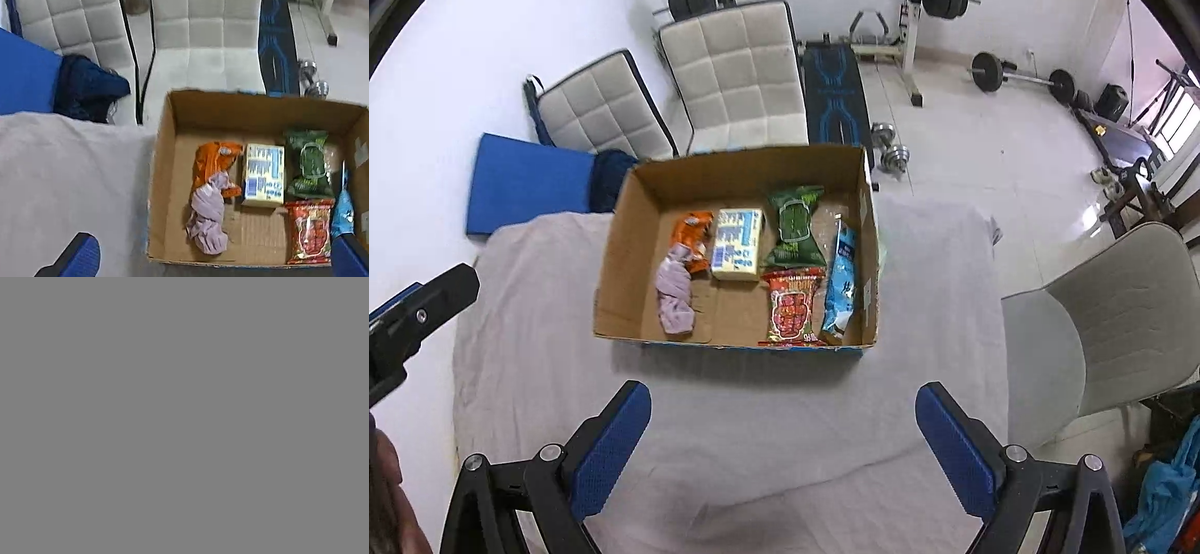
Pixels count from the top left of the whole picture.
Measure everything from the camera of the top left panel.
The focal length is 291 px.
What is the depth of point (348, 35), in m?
1.814
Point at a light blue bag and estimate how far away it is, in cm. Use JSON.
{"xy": [343, 215], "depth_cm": 43.0}
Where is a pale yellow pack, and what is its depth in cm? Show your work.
Position in the image: (263, 182)
Edges: (263, 205), (264, 145)
Size in pixels = sqrt((264 - 263)^2 + (205 - 145)^2) = 60 px
True size ≈ 9.6 cm
Depth = focal length * true size / size in pixels = 291 * 9.6 / 60 = 46.6 cm
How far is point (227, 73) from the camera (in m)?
0.994
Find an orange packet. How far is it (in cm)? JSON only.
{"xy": [214, 160], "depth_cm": 44.7}
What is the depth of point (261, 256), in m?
0.423
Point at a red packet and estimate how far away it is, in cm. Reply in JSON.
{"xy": [309, 231], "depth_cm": 41.4}
